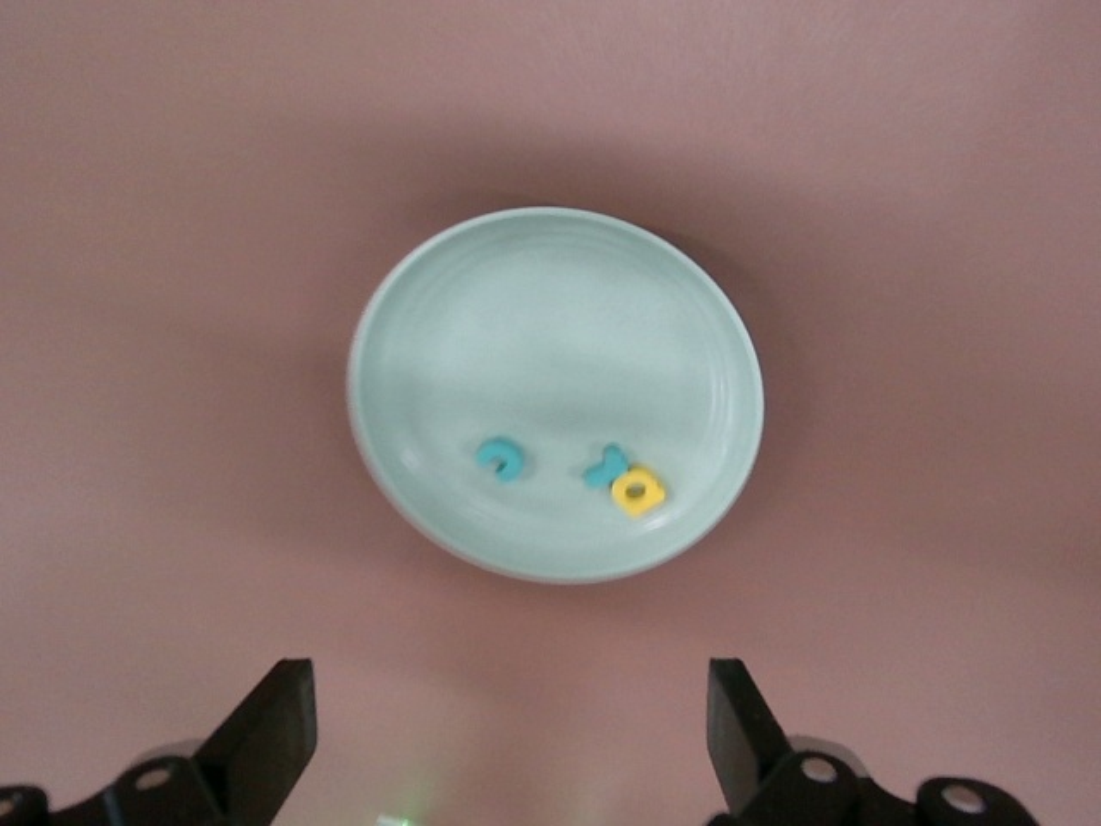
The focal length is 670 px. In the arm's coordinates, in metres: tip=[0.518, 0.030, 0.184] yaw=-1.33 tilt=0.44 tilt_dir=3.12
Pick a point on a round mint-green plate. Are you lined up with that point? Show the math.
Round mint-green plate: at (553, 293)
Going straight down, the gripper lands at: (580, 354)
Gap right in the picture ≈ -0.014 m
Gap up in the picture ≈ 0.031 m
Picture right, in the arm's axes = (cos(yaw), sin(yaw)) = (cos(-1.33), sin(-1.33)) = (0.238, -0.971)
Picture up, in the arm's axes = (-sin(yaw), cos(yaw)) = (0.971, 0.238)
Move = gap right × picture right + gap up × picture up = -0.014 × (0.238, -0.971) + 0.031 × (0.971, 0.238) = (0.027, 0.021) m
Goal = tip + move = (0.518, 0.030) + (0.027, 0.021) = (0.545, 0.051) m
Length of the move = √(0.027² + 0.021²) = 0.034 m
Lined up (within 0.02 m)? 0.034 ≥ 0.02, so no
